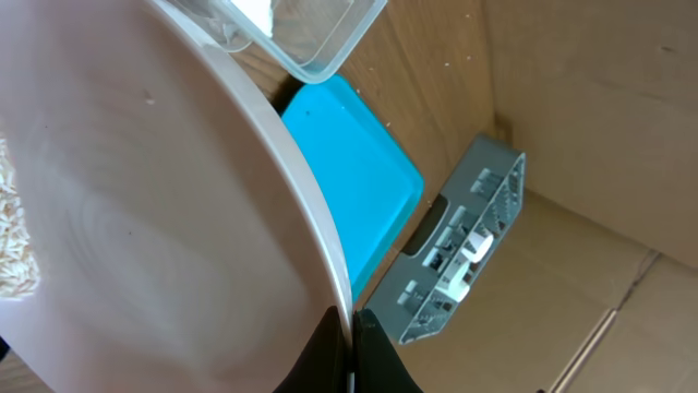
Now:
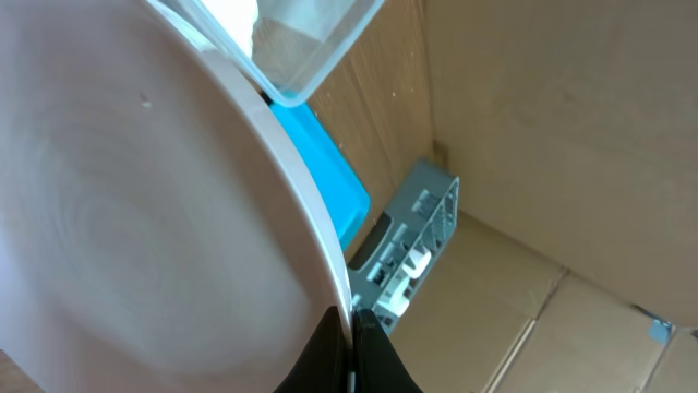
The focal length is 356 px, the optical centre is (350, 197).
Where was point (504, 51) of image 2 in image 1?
[581, 1]
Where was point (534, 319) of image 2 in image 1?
[615, 309]
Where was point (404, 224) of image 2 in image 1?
[462, 206]
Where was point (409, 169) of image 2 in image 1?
[467, 147]
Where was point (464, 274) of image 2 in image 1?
[531, 258]
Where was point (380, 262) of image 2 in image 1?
[436, 247]
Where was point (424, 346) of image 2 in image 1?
[487, 333]
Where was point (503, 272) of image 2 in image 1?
[577, 256]
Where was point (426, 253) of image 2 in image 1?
[488, 236]
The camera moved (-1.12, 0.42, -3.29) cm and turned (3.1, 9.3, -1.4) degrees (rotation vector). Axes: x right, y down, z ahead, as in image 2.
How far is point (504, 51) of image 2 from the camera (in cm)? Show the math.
Same point in image 1: (581, 1)
Lens distortion: small
Without the rotation = (581, 1) rotated by (-3.1, -9.3, 1.4) degrees = (505, 45)
Disparity in y = 45 - 51 = -6 px, too small to triangulate
Depth: about 49.4 cm
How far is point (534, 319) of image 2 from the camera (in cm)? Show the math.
Same point in image 1: (615, 309)
Lens distortion: small
Without the rotation = (615, 309) rotated by (-3.1, -9.3, 1.4) degrees = (535, 324)
Disparity in y = 324 - 319 = 5 px, too small to triangulate
Depth: about 110.4 cm
